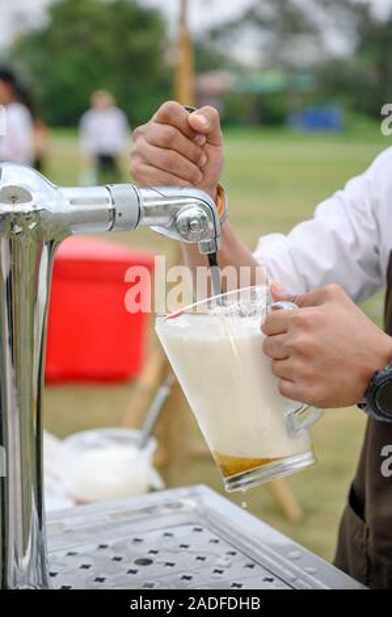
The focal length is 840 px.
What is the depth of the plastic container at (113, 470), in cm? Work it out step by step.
Edges: (64, 475), (159, 476)
Physical size ≈ 18.2 cm
Size in the image = sqrt((159 - 64)^2 + (476 - 475)^2) = 95 px
Distance = focal length * physical size / size in the image = 840 * 18.2 / 95 = 160.9 cm
